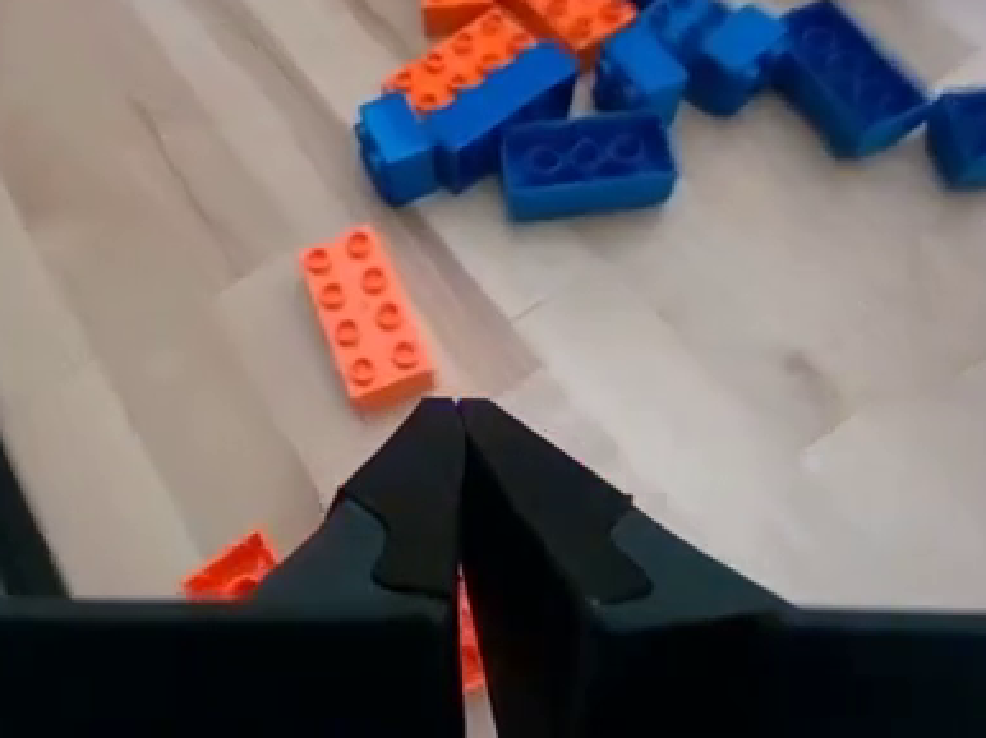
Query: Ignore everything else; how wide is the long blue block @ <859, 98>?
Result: Approximately 1.5 inches
